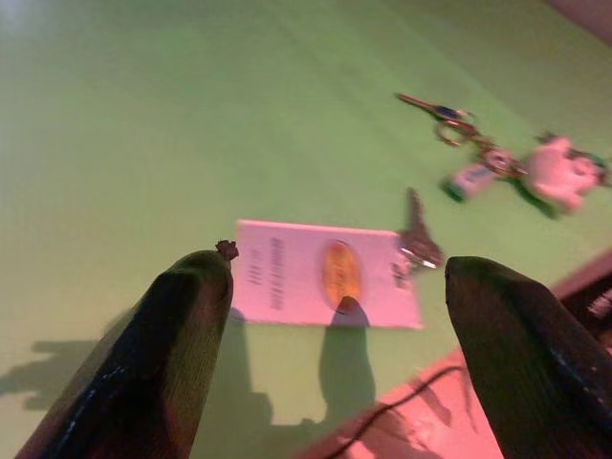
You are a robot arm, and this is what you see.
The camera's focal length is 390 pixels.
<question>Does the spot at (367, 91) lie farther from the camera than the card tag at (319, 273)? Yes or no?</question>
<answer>yes</answer>
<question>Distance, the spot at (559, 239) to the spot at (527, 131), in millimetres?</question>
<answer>They're about 101 millimetres apart.</answer>
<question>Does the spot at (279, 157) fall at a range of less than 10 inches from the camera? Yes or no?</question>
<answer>yes</answer>
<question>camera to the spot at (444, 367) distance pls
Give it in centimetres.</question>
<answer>Somewhere near 16.2 centimetres.</answer>
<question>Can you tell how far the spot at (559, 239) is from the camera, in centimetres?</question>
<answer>That's 22.7 centimetres.</answer>
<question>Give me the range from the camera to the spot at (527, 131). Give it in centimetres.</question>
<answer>28.7 centimetres from the camera.</answer>
